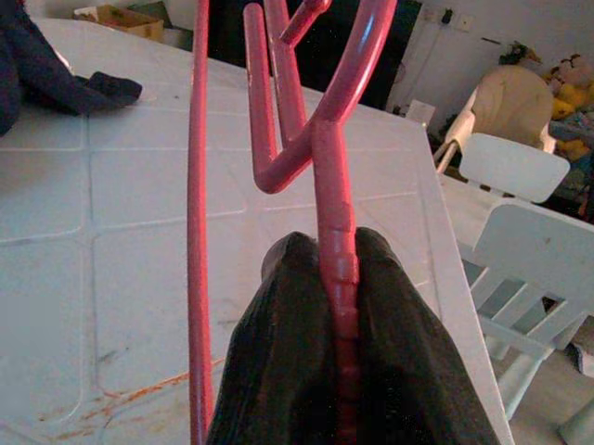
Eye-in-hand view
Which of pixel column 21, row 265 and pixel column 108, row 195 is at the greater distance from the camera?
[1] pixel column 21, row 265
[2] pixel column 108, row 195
2
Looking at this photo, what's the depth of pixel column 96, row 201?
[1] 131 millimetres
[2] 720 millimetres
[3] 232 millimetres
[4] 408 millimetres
3
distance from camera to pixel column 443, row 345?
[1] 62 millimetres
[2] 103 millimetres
1
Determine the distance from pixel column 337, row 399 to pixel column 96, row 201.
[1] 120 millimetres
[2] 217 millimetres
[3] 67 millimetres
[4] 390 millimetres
2
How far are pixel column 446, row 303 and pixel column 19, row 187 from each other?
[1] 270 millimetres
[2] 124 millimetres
1
